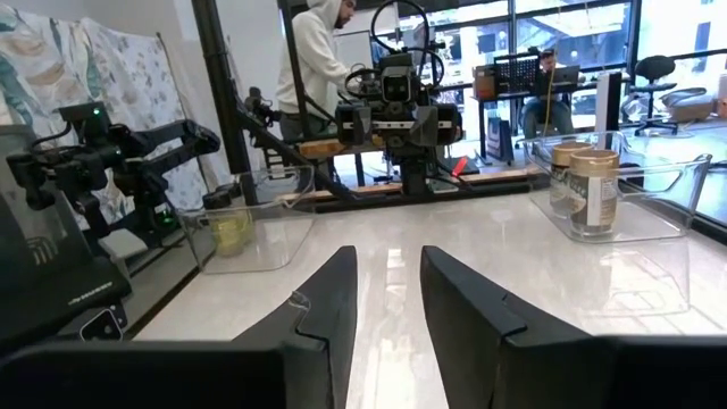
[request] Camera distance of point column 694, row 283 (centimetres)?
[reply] From where the picture was taken, point column 694, row 283 is about 39.2 cm away.
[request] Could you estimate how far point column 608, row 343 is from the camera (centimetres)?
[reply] Point column 608, row 343 is at a depth of 3.8 cm.
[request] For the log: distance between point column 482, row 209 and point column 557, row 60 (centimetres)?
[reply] The 3D distance between point column 482, row 209 and point column 557, row 60 comes to 358.2 cm.
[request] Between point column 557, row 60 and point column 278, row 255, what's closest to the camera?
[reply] When point column 557, row 60 and point column 278, row 255 are compared by distance to the camera, the closer is point column 278, row 255.
